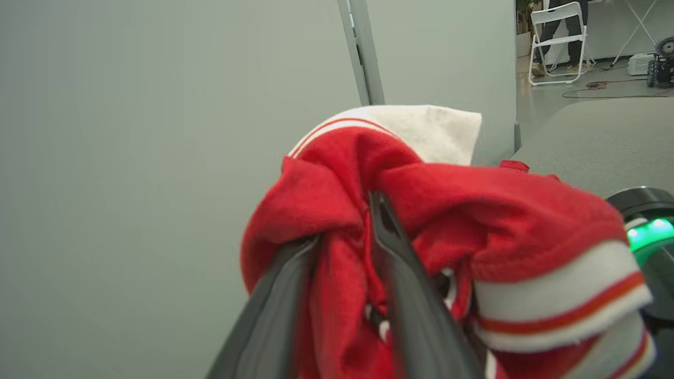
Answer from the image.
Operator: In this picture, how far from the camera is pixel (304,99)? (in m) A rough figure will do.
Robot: 0.57
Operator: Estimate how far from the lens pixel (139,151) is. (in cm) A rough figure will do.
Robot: 40
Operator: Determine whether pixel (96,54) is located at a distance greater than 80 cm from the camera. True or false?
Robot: false
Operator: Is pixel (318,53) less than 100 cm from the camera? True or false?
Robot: true
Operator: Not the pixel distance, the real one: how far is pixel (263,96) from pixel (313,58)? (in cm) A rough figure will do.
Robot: 14
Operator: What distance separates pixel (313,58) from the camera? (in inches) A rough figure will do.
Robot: 22
